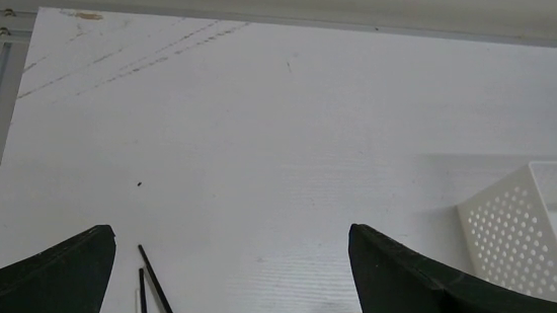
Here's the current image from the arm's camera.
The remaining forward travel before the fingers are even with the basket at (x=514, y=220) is 0.113 m.
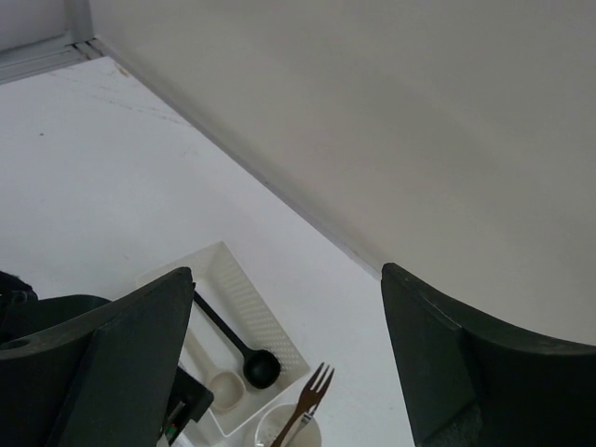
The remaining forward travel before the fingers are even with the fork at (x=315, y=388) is 0.040 m.
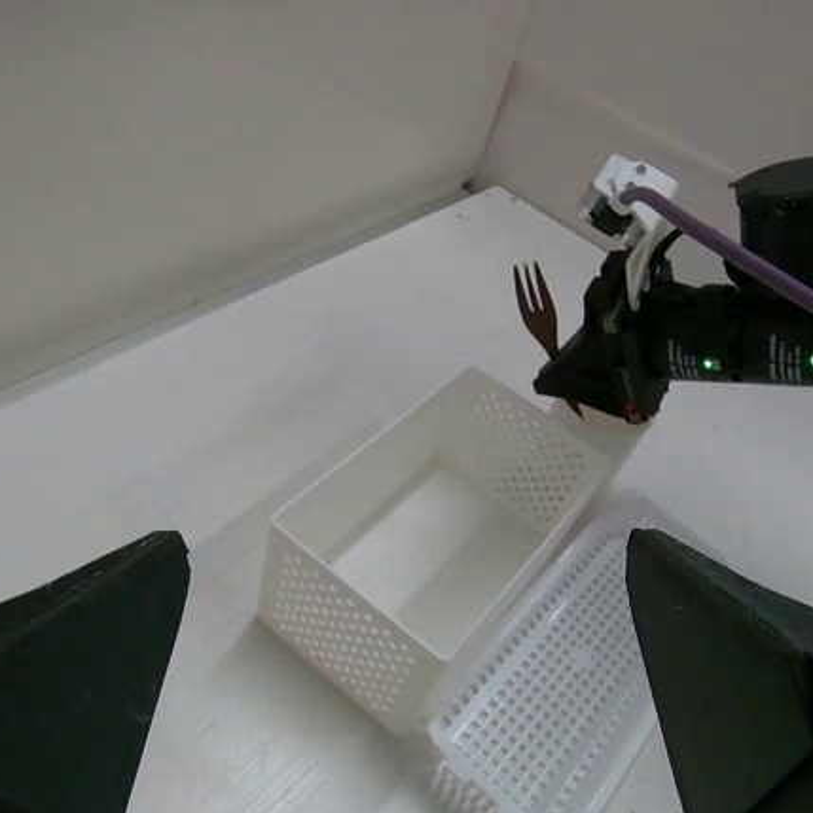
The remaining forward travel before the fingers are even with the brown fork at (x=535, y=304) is 0.347 m.
